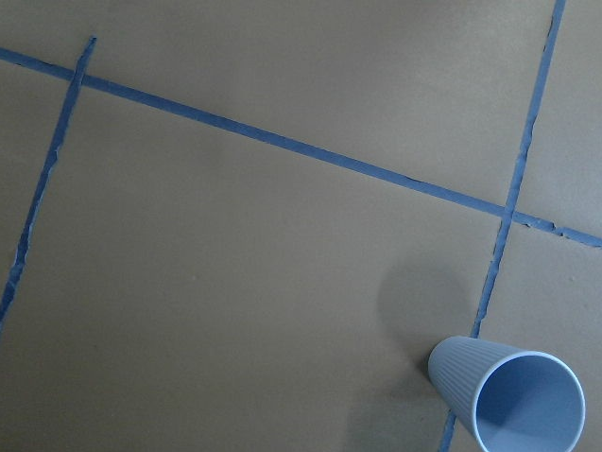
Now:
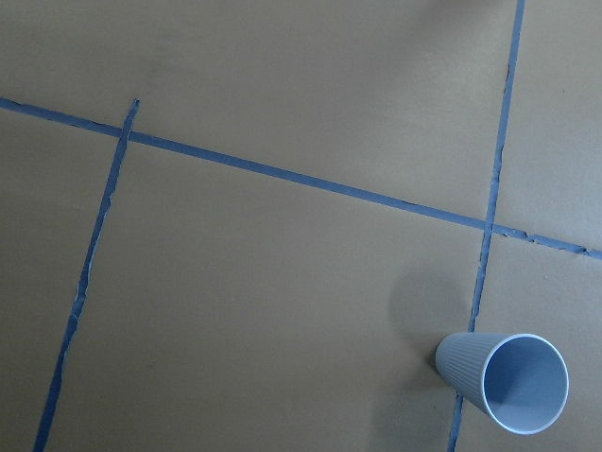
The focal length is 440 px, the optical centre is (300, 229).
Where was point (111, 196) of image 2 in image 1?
[57, 149]
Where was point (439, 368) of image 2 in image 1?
[431, 376]
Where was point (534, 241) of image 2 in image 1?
[562, 235]
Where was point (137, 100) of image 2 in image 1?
[93, 38]
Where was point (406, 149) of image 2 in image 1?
[415, 114]
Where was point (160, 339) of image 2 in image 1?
[106, 317]
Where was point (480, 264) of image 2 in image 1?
[493, 258]
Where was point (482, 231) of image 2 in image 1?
[499, 218]
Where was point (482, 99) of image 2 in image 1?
[515, 58]
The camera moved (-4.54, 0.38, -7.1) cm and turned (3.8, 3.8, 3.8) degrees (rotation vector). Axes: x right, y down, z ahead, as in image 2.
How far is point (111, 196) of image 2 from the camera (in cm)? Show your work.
Same point in image 1: (57, 149)
Lens distortion: small
With the camera's turn undone = (57, 149) rotated by (-3.8, -3.8, -3.8) degrees = (16, 194)
Disparity in x = 16 − 111 = -95 px
Pixels from centre = 16 − 300 = -284 px
Depth = (focal length × move right − pixels from centre × move ahead) / disparity = (440 × (-4.54) − (-284) × (-7.1)) / (-95) = (-1997.6 − 2016.4) / (-95) = -4014 / (-95) = 42.3 cm
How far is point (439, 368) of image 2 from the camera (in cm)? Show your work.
Same point in image 1: (431, 376)
Lens distortion: small
With the camera's turn undone = (431, 376) rotated by (-3.8, -3.8, -3.8) degrees = (413, 398)
Disparity in y = 398 − 368 = 30 px
Pixels from centre = 398 − 229 = 169 px
Depth = (focal length × move down − pixels from centre × move ahead) / disparity = (440 × 0.38 − 169 × (-7.1)) / 30 = (167.2 − (-1199.9)) / 30 = 1367.1 / 30 = 45.6 cm
